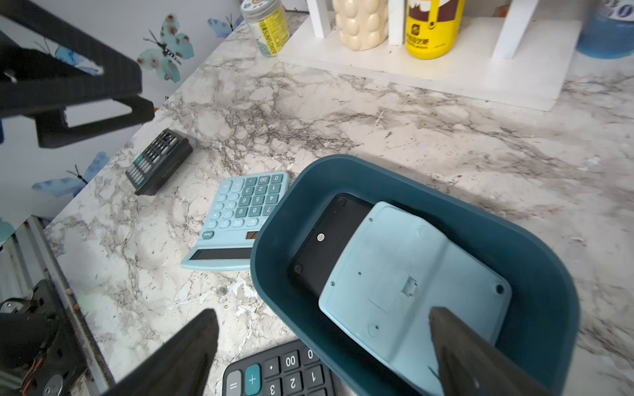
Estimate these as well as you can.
Prompt: Suppose a robot must pull the black calculator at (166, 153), not push it, so it lines up with the image centre. Which side of the black calculator should the gripper hold, right or left? Format: JSON
Response: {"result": "right"}

Prompt: Would the black calculator have to move leftward in the picture to reach its centre? Format: JSON
Response: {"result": "no"}

Prompt: For a person standing where the camera is and facing the same way, which hand, right or left, is nearer to the dark teal storage box at (538, 336)? Format: JSON
Response: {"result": "right"}

